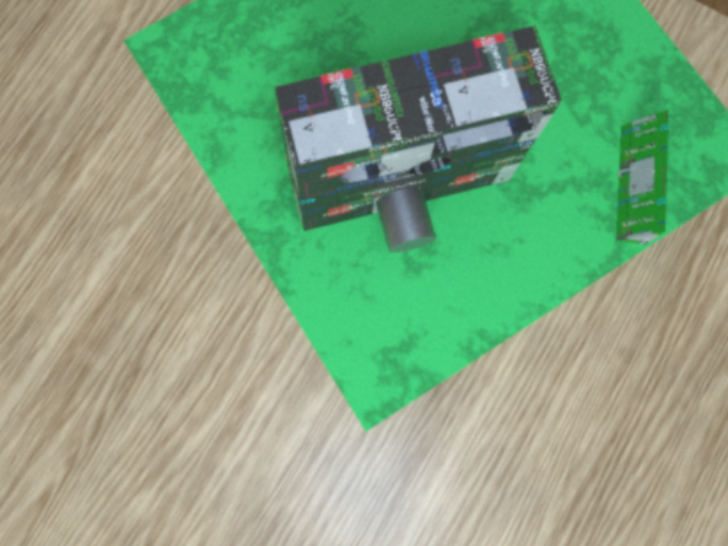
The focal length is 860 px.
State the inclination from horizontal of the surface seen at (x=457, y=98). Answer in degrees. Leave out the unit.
0
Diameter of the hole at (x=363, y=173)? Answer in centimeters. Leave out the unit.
3.5
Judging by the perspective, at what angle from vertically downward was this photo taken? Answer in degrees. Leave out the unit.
11
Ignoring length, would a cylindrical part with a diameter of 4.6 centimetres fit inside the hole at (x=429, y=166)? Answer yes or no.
no
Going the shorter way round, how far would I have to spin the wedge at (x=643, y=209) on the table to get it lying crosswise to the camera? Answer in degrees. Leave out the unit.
83
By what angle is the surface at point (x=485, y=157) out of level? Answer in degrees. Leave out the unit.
90
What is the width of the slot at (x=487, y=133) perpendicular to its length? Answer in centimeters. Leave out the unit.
3.8
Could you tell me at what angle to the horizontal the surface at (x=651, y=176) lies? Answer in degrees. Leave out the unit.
62
